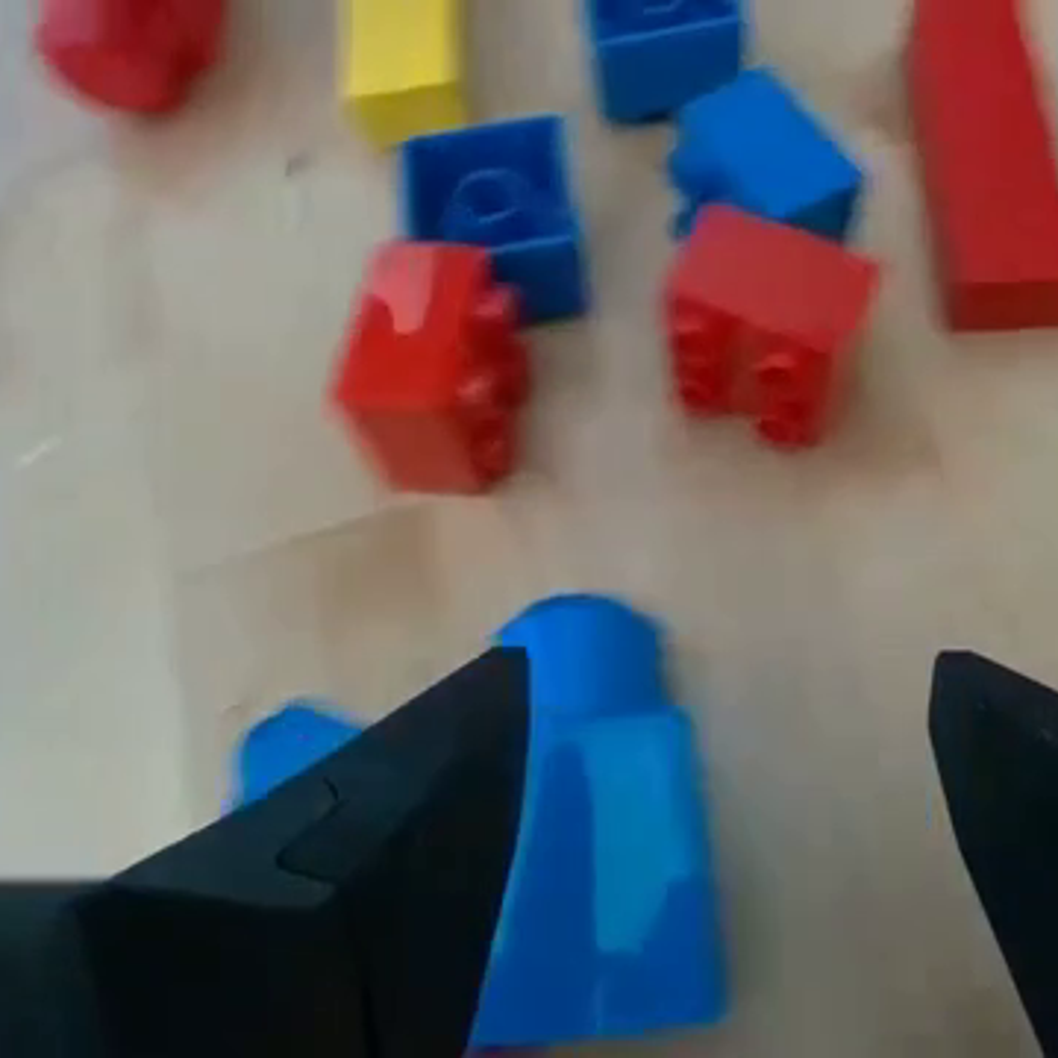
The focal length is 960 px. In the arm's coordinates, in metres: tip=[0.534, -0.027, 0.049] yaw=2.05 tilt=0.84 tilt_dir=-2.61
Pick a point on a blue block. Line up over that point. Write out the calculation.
Blue block: at (601, 809)
Going straight down, the gripper lands at: (737, 798)
Offset right in the image ~ -0.018 m
Offset up in the image ~ -0.008 m
Image right, in the arm's axes = (cos(yaw), sin(yaw)) = (cos(2.05), sin(2.05)) = (-0.461, 0.887)
Image up, in the arm's axes = (-sin(yaw), cos(yaw)) = (-0.887, -0.461)
Move = offset right * image right + offset up * image up = -0.018 * (-0.461, 0.887) + (-0.008) * (-0.887, -0.461) = (0.015, -0.012) m
Goal = tip + move = (0.534, -0.027) + (0.015, -0.012) = (0.549, -0.039) m
Distance to move = sqrt(0.015**2 + (-0.012)**2) = 0.019 m
Lined up to begin with (within 0.02 m)? 0.019 < 0.02, so yes
